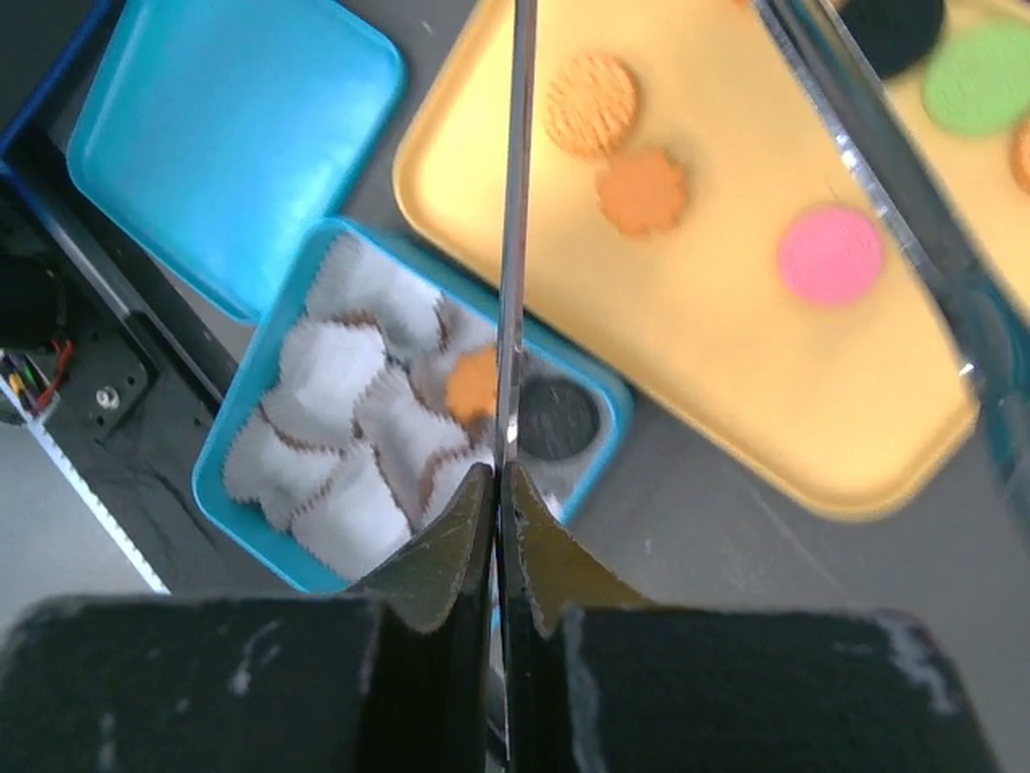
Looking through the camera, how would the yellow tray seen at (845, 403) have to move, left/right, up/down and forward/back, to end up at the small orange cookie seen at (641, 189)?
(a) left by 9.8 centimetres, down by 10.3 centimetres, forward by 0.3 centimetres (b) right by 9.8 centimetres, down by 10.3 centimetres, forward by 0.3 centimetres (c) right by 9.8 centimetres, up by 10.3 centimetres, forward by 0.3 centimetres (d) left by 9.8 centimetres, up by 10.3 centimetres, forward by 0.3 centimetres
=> d
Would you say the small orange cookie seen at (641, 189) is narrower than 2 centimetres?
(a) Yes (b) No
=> b
